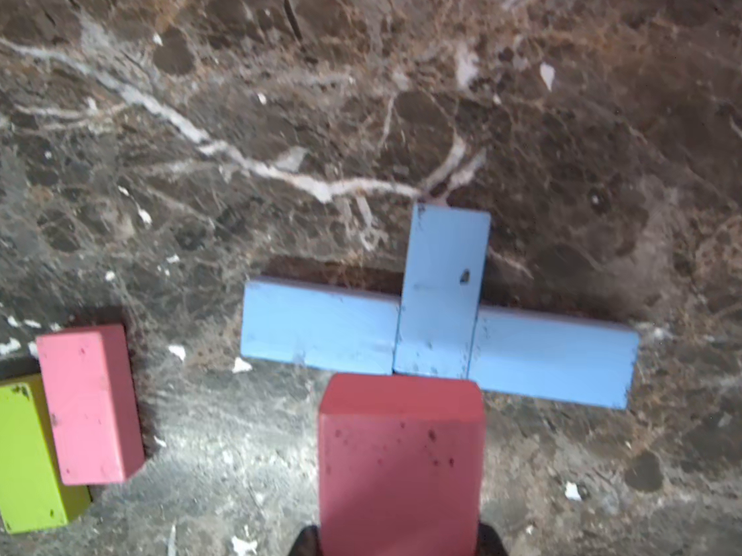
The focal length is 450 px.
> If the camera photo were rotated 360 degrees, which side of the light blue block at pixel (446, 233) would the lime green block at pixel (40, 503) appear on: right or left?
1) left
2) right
1
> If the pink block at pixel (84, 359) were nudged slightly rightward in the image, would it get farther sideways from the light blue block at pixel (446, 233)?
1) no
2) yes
1
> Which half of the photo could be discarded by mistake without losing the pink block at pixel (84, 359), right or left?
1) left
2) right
2
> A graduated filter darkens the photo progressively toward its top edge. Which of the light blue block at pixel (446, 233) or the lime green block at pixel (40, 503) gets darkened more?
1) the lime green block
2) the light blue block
2
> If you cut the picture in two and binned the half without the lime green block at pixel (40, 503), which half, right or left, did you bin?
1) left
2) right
2
